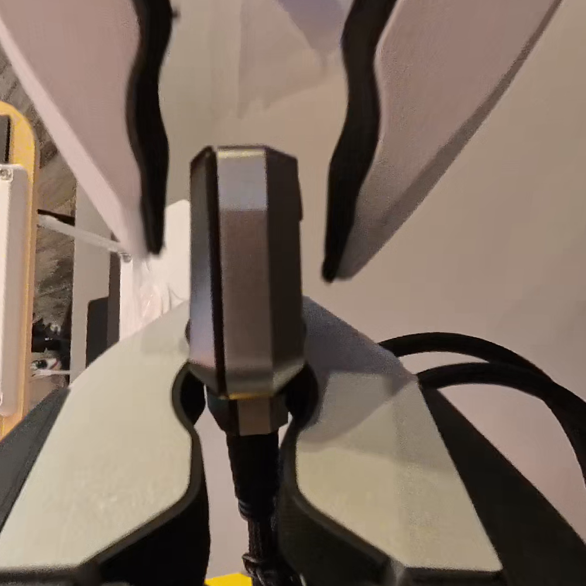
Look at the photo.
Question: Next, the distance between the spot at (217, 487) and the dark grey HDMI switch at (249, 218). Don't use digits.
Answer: Forty centimetres

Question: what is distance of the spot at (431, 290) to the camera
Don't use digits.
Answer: Thirty centimetres

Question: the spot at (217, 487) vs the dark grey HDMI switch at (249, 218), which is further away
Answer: The spot at (217, 487)

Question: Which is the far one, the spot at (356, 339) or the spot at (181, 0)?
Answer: The spot at (181, 0)

